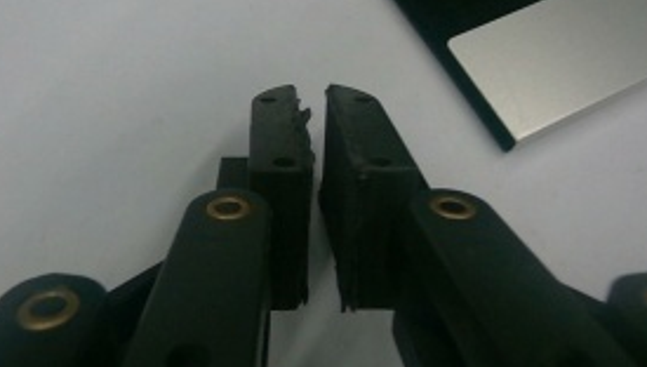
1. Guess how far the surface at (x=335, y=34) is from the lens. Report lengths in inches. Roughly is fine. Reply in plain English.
Approximately 5 in.
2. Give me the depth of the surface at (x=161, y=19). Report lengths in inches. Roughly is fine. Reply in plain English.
About 5 in from the camera.
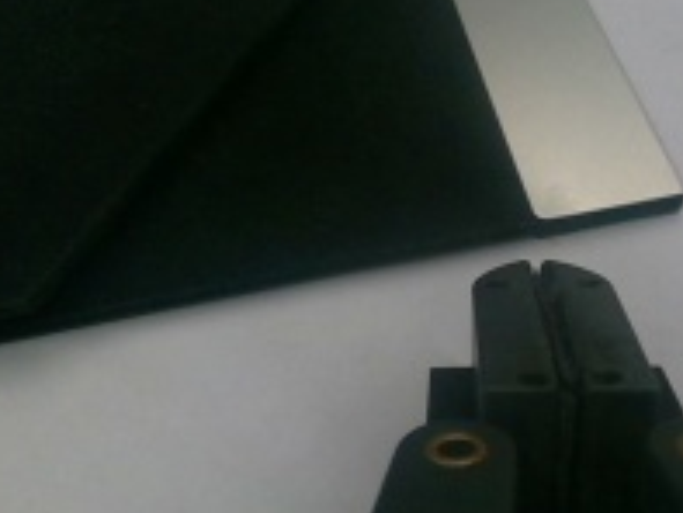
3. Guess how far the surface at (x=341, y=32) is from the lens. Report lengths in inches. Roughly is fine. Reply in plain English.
Approximately 6 in.
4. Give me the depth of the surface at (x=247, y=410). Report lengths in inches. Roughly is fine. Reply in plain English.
About 5 in from the camera.
